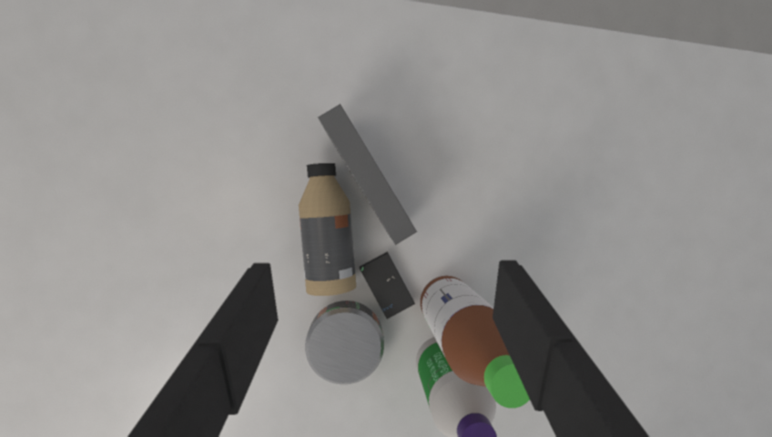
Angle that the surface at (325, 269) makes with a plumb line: 86°
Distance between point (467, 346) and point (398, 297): 0.143 metres
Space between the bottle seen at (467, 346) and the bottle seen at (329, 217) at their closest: 0.077 metres
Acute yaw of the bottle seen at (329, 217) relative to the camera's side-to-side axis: 86°
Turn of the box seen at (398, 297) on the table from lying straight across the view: 62°
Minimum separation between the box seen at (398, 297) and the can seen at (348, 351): 0.009 metres
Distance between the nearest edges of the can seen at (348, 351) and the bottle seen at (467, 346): 0.050 metres
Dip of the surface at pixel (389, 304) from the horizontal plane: 0°
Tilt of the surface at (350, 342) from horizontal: 0°
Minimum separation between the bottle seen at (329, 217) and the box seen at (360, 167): 0.009 metres
